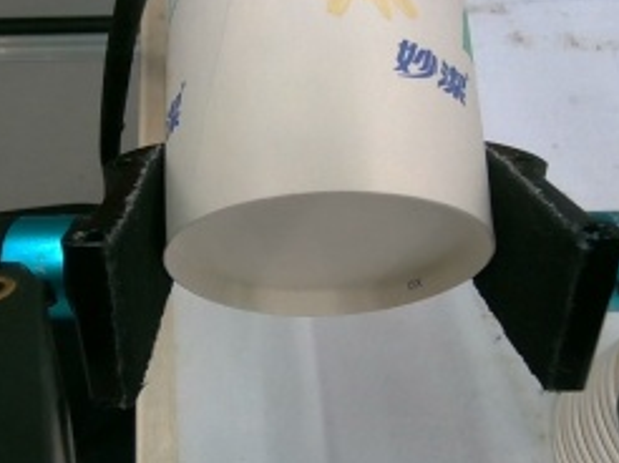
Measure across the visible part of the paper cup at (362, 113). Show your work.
True span: about 5.1 cm
Opposite edges: (169, 113), (476, 113)
Apparent span = 476 - 169 = 307 px
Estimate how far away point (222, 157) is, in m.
0.08
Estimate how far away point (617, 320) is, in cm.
24.8
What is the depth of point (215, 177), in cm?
8.1
